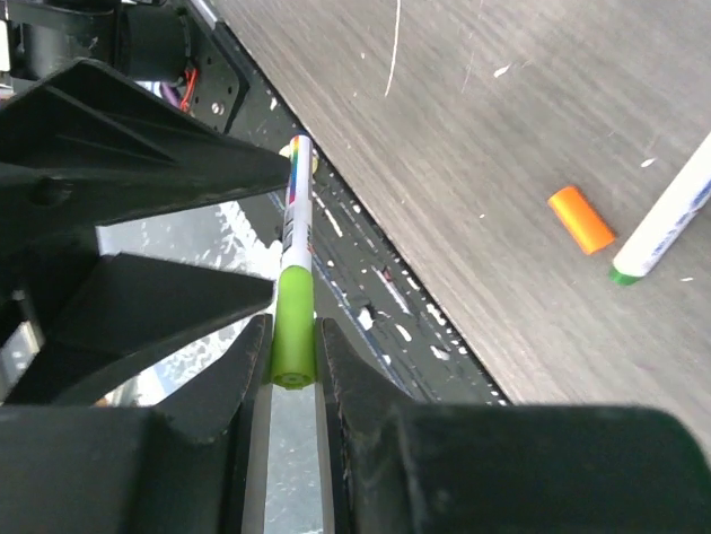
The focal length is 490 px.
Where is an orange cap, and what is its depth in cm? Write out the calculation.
Pixel: (588, 229)
Endpoints: (560, 190), (602, 247)
Apparent span = √((602 − 560)² + (247 − 190)²) = 71 px
Actual span ≈ 3.1 cm
Distance = focal length × actual span ÷ apparent span = 490 × 3.1 ÷ 71 = 21.4 cm
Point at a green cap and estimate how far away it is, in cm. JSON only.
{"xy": [622, 279], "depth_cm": 20.4}
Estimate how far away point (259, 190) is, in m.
0.159
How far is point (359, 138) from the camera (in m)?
0.313
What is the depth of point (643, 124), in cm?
19.5
